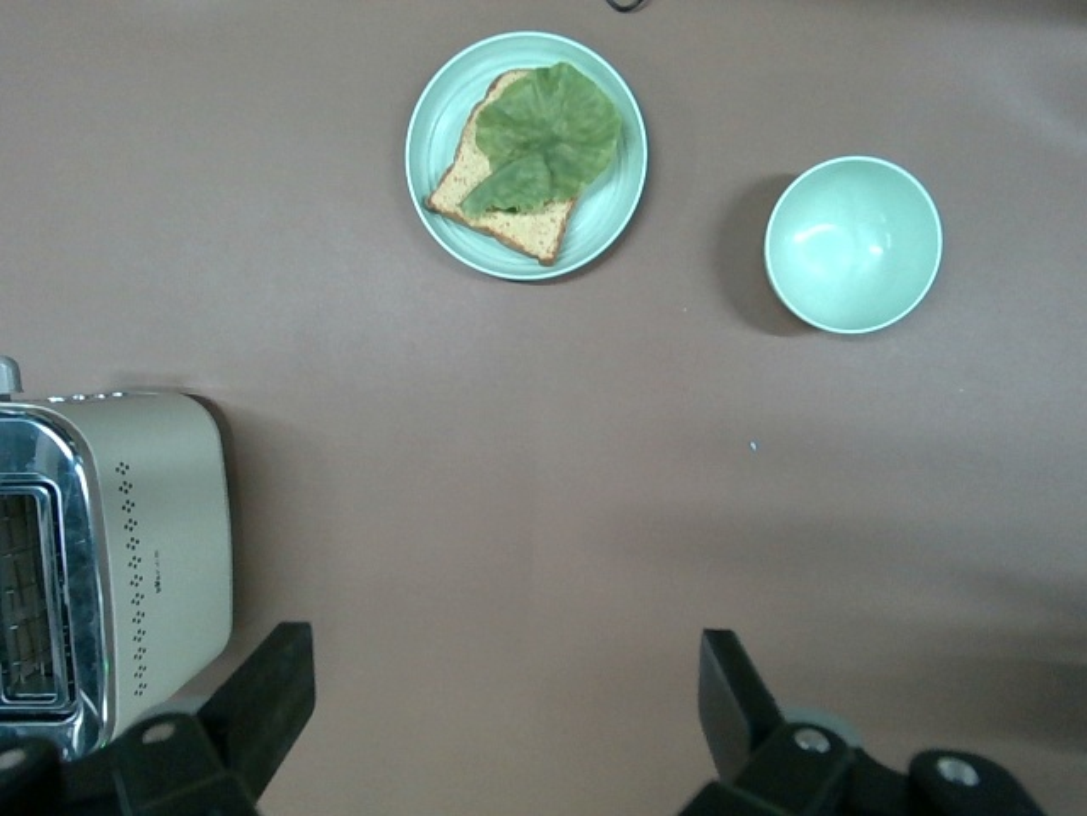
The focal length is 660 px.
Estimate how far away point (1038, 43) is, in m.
0.54
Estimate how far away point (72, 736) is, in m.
0.44
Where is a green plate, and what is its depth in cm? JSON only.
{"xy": [605, 208], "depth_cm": 55.4}
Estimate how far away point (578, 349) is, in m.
0.58
